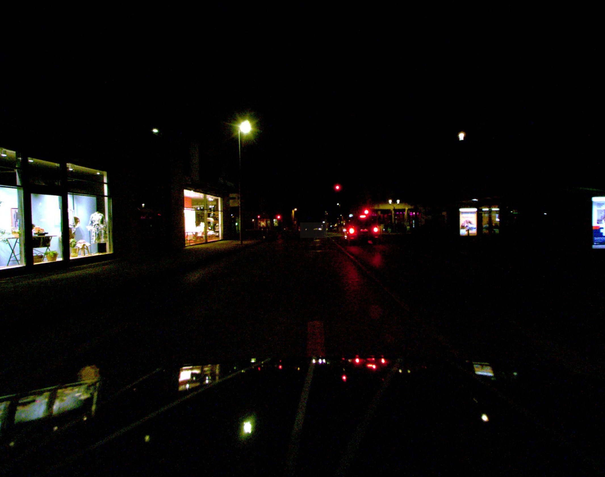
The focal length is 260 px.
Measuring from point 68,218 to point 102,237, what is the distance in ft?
4.06

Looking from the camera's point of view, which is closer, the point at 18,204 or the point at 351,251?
the point at 18,204

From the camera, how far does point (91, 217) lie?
10728 millimetres

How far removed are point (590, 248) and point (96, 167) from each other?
60.1 ft

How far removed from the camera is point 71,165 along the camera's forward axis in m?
9.01

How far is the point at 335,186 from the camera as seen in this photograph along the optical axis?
110ft

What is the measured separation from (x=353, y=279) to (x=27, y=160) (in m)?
9.91

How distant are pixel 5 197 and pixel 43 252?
6.42 ft

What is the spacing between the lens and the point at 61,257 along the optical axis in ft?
31.7

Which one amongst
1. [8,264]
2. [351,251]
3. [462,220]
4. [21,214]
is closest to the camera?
[21,214]

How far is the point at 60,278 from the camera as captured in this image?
8.02 metres

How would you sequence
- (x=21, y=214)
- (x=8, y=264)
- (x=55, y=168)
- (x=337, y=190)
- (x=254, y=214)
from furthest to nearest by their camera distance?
1. (x=254, y=214)
2. (x=337, y=190)
3. (x=55, y=168)
4. (x=8, y=264)
5. (x=21, y=214)

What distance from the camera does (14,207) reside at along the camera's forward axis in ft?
27.1

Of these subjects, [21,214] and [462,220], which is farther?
[462,220]

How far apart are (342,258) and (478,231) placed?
11661 millimetres

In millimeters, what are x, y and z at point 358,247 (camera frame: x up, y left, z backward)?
(-574, -3711, -15895)

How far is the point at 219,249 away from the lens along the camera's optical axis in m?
16.0

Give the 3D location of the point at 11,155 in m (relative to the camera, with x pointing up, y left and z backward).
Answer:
(2.27, 7.81, -7.42)

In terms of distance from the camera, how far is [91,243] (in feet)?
33.8

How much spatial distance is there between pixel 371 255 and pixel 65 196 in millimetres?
11724

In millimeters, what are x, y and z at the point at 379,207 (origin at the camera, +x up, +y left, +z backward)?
(4573, -11922, -37654)

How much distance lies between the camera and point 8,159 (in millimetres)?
8204

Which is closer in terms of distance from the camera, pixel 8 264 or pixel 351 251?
pixel 8 264
